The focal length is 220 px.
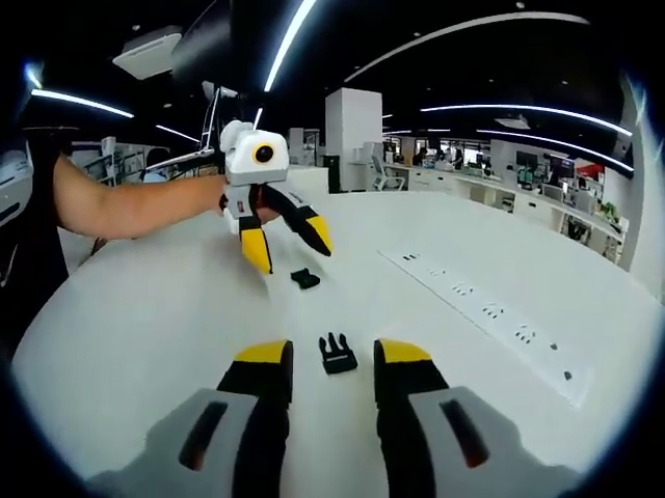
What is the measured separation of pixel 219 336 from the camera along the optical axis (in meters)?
0.142

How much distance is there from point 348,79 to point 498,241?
475.6 cm

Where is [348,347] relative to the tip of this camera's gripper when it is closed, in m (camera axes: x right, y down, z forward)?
(0.000, 0.011, 0.007)

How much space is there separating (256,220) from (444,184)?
2.538 meters

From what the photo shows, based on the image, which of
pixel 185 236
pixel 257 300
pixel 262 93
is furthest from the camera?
pixel 262 93

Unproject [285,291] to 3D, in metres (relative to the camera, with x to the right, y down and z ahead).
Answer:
(-0.044, 0.041, 0.202)

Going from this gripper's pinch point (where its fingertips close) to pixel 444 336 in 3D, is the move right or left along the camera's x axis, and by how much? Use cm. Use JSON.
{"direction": "right", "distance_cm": 7.3}

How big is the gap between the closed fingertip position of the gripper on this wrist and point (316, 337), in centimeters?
3.1

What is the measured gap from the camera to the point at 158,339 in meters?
0.126

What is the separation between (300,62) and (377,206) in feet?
13.103

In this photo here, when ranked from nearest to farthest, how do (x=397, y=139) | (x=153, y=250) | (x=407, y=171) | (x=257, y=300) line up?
(x=257, y=300) < (x=153, y=250) < (x=407, y=171) < (x=397, y=139)

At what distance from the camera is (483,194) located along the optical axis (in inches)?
93.17

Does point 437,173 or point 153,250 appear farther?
point 437,173

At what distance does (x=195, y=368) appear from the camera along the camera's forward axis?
4.34 inches

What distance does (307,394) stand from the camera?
0.103m

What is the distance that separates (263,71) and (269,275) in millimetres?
4422

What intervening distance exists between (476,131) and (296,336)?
19.526 ft

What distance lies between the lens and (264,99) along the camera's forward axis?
4.382 metres

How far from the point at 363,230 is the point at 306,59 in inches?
158.90

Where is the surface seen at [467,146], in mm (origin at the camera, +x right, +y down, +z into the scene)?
(3280, -2440, 4150)

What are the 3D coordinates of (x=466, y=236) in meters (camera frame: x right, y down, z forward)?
(0.236, -0.020, 0.333)

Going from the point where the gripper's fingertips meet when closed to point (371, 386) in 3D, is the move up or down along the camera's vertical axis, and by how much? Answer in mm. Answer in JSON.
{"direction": "down", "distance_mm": 26}

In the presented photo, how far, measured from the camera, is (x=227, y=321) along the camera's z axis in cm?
15.9

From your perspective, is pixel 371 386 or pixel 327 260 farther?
pixel 327 260

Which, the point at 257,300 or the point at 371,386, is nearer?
the point at 371,386

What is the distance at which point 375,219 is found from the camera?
1.364 ft

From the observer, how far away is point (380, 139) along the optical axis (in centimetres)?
453.9
